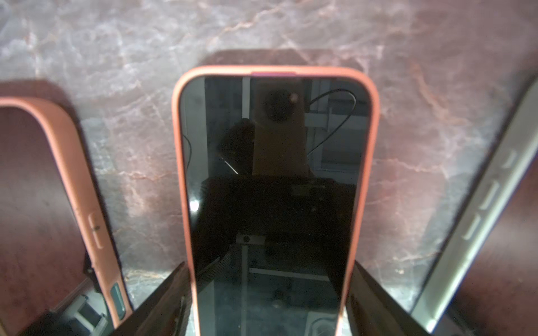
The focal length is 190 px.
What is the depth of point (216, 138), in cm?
7.5
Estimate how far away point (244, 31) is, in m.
0.072
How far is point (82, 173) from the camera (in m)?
0.087
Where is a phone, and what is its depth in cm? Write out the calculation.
Position in the image: (275, 130)
Endpoints: (181, 201), (364, 201)
Size in pixels = 364 - 181 = 183 px
True size ≈ 7.7 cm
Distance from the camera = focal length · true size / size in pixels = 190 · 7.7 / 183 = 8.0 cm
